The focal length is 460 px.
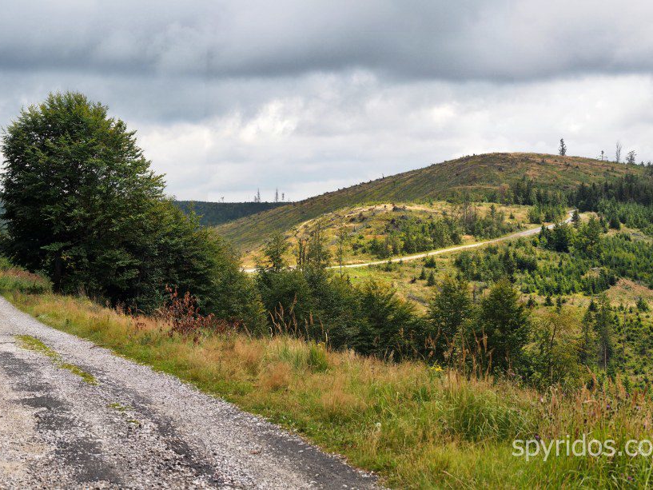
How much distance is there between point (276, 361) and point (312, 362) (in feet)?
2.61

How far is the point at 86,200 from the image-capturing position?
93.3ft

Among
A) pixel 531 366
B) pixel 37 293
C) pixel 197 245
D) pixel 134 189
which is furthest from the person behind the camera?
pixel 531 366

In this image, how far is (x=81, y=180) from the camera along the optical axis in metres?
28.1

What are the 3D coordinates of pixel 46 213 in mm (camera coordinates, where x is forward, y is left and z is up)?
(27686, 17384, 1976)

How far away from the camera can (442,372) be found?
27.3 feet

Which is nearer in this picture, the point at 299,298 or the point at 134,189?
the point at 134,189

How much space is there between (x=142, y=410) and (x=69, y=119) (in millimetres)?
27672

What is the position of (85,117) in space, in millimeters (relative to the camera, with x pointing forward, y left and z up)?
(28937, 15571, 8260)

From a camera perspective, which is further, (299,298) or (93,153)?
(299,298)

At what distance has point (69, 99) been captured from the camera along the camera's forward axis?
2990cm

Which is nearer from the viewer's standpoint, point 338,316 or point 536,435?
point 536,435

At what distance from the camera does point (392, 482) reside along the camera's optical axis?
5265mm

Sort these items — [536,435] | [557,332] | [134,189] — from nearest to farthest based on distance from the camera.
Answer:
1. [536,435]
2. [134,189]
3. [557,332]

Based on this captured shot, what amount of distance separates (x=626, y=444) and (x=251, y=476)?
414cm

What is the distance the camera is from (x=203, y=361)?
32.9ft

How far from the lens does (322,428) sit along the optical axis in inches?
270

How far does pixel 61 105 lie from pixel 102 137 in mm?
3531

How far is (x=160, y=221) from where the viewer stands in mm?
33849

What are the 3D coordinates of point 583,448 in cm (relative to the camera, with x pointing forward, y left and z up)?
(515, -283, -224)

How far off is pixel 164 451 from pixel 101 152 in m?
26.9

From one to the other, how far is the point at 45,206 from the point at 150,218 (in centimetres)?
727

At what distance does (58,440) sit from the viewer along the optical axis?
5.86 metres
